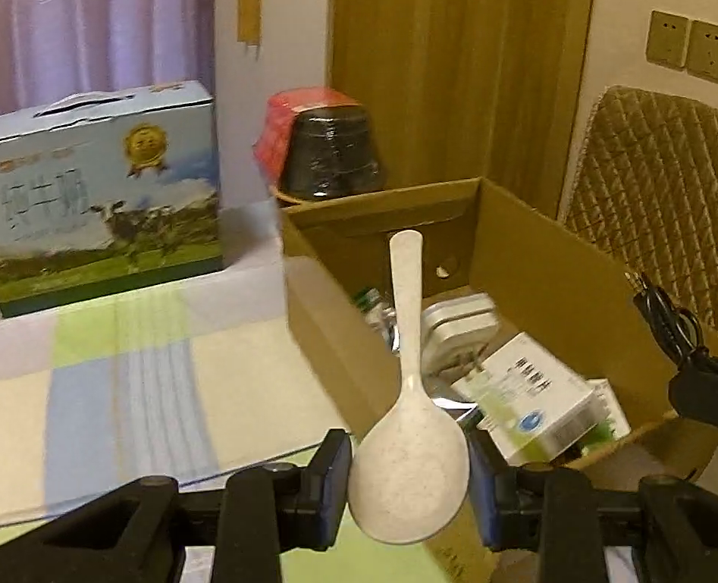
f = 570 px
The range from the camera to the white spoon at pixel <411, 460> is 16 centimeters.
The distance from the camera to the checked tablecloth at pixel <42, 399> is 45 centimeters.
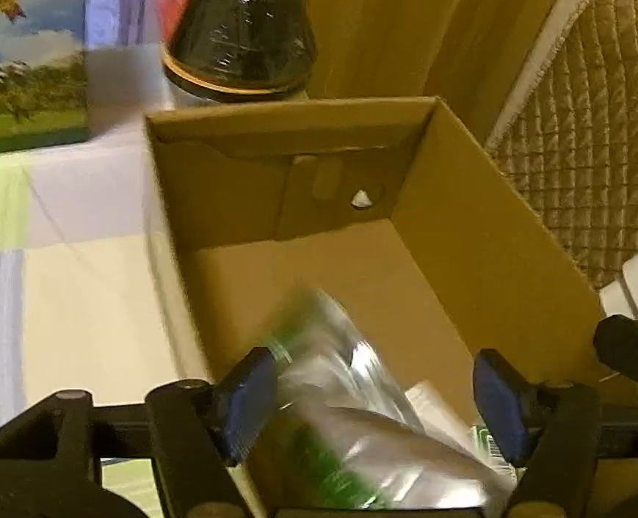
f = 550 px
The range from the camera to pixel <72, 266> is 37 centimeters.
The distance from the camera to the open cardboard box at pixel <491, 216> is 35 centimeters.
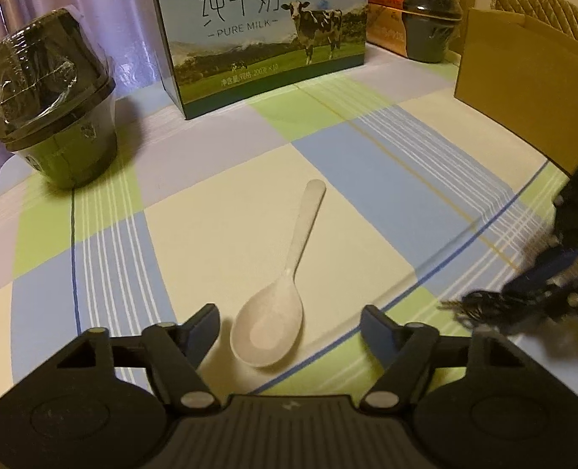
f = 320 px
The range from the camera to the milk carton at pixel <260, 33> is 30 centimeters.
The distance from the camera to pixel <325, 155> is 27 centimeters.
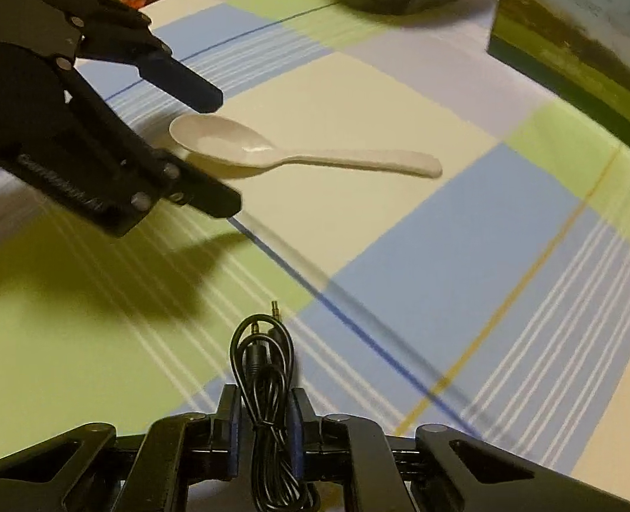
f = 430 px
The range from the camera to pixel <495, 425> is 16 centimeters.
The distance from the camera to the desk at pixel <470, 215> is 23 centimeters.
